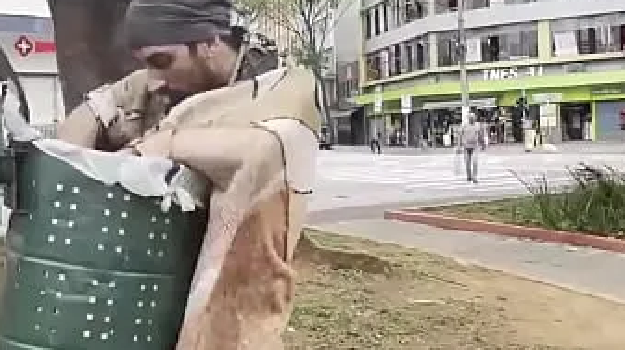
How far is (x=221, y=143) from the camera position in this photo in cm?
176

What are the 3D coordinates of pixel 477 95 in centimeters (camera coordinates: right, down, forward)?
(231, -112, 1602)

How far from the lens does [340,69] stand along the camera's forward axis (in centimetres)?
573

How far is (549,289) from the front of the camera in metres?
7.61

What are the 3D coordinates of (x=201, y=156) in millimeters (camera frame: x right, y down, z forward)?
(-175, -29, 1773)

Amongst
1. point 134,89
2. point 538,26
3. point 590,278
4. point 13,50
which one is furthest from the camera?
point 538,26

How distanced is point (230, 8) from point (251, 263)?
1.48ft

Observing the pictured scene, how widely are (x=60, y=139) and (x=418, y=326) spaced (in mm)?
4320

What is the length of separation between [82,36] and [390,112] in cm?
846

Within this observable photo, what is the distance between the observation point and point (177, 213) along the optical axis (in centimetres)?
179

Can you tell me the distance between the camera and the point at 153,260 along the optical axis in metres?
1.78

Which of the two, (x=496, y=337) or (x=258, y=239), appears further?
(x=496, y=337)

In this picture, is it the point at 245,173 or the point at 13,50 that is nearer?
the point at 245,173

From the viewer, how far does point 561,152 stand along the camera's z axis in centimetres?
1253

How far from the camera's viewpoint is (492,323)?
6.27m

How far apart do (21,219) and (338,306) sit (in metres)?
4.69

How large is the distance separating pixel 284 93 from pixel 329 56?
11.8 feet

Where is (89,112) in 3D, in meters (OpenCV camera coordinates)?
(-0.41, -0.12, 2.06)

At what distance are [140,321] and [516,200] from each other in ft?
35.7

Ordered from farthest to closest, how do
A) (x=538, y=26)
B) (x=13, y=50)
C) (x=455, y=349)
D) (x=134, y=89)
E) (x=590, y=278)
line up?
(x=538, y=26)
(x=590, y=278)
(x=455, y=349)
(x=13, y=50)
(x=134, y=89)

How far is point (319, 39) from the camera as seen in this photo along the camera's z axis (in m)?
5.43

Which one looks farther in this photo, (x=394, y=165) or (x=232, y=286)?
(x=394, y=165)

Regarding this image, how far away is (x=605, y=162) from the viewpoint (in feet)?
35.9
